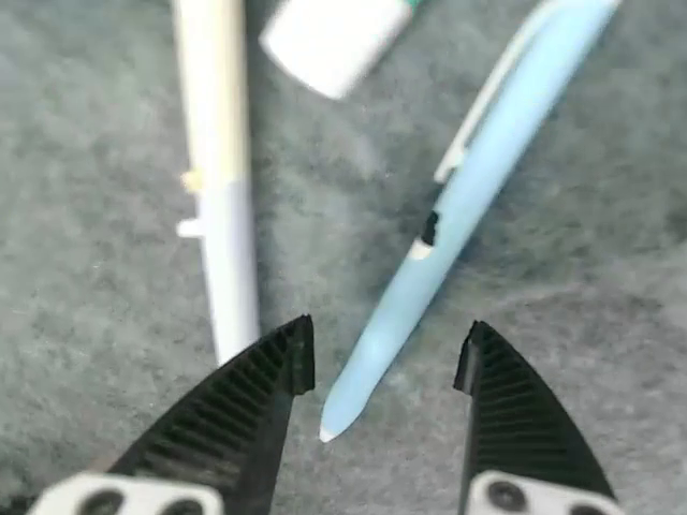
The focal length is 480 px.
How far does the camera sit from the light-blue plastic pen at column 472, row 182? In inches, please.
4 inches

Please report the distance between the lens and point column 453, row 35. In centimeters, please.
10 centimeters

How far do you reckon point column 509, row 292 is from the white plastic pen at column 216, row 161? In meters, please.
0.08 meters

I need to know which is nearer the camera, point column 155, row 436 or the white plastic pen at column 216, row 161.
Point column 155, row 436

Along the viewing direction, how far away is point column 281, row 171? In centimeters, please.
12 centimeters

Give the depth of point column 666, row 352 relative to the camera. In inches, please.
5 inches

